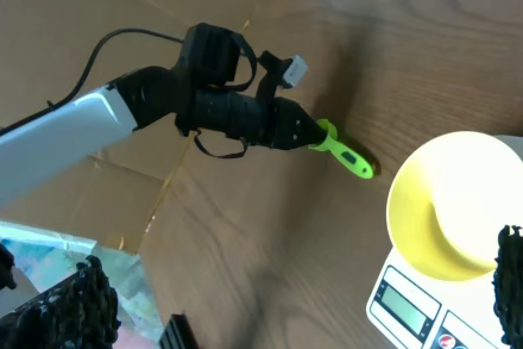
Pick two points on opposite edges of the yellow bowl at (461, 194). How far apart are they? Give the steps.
Real span ≈ 11.8 cm
Edges: (399, 253), (520, 158)
Span in pixels = √((520 - 399)² + (253 - 158)²) = 154 px
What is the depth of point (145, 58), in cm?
90.4
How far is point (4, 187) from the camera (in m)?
0.350
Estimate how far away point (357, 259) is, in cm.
45.3
